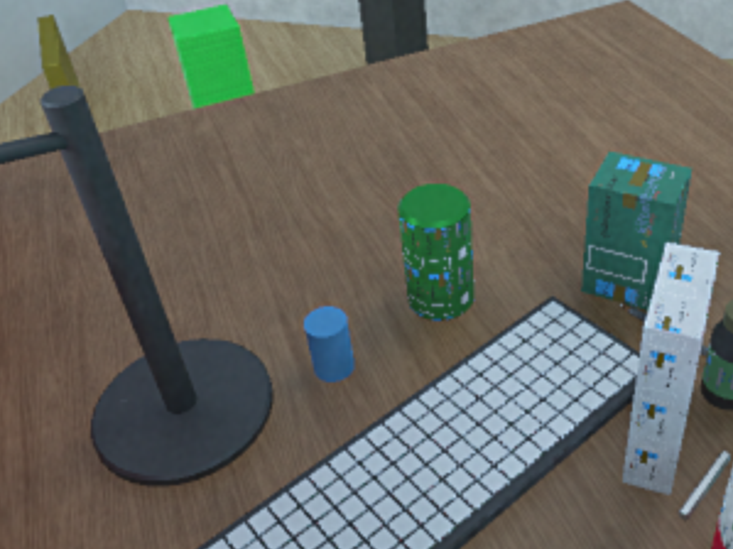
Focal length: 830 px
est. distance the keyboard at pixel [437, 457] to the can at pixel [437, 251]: 18.1 cm
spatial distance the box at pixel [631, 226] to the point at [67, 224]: 64.1 cm
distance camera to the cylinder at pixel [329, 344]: 72.9 cm
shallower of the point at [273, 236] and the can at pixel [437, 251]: The can at pixel [437, 251]
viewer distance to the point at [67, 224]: 99.3 cm
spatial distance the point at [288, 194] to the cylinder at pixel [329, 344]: 30.8 cm
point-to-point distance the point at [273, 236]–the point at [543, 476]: 41.9 cm
